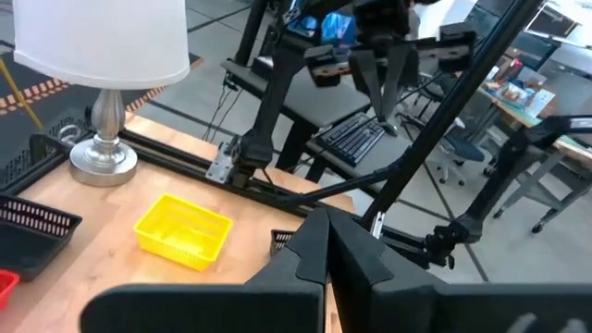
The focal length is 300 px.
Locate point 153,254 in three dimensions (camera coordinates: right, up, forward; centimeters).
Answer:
(-26.9, -15.8, 55.1)

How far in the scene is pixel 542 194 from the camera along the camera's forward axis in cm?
344.4

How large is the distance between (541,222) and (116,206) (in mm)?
4379

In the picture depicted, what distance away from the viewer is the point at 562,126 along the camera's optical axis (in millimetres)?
639

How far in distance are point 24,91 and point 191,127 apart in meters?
1.04

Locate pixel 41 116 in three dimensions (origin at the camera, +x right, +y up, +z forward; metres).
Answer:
(-1.576, 0.328, 1.816)

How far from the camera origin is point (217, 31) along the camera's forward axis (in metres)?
4.57

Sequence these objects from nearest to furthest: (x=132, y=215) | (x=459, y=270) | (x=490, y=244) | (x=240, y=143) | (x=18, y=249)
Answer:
(x=18, y=249)
(x=132, y=215)
(x=240, y=143)
(x=459, y=270)
(x=490, y=244)

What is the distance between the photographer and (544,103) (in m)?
3.69

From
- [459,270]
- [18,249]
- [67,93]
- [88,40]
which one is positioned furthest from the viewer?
[459,270]

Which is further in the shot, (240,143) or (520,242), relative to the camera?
(520,242)

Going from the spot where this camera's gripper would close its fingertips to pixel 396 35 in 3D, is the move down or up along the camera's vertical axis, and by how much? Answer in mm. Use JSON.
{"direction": "up", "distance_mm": 158}

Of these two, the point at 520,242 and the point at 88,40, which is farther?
the point at 520,242

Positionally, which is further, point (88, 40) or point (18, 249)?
point (18, 249)

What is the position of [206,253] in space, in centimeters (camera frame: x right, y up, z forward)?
(-18.2, -16.7, 59.4)

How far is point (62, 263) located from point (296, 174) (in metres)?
0.66

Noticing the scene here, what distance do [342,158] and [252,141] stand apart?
0.38 meters

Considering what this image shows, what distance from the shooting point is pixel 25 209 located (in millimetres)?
481

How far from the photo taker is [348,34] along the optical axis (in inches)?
50.77

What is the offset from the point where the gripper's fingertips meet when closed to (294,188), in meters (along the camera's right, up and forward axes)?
(-0.021, -0.035, 0.766)

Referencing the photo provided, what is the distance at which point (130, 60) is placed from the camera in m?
0.45

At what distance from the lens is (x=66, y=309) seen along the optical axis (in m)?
0.43

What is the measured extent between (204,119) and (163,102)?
37.3 cm

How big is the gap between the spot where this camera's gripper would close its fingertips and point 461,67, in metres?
0.29

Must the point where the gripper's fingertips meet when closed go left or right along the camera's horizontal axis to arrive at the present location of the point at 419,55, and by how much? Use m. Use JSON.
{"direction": "right", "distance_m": 0.116}

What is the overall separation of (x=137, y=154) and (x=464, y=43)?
701 millimetres

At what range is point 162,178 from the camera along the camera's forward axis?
709 millimetres
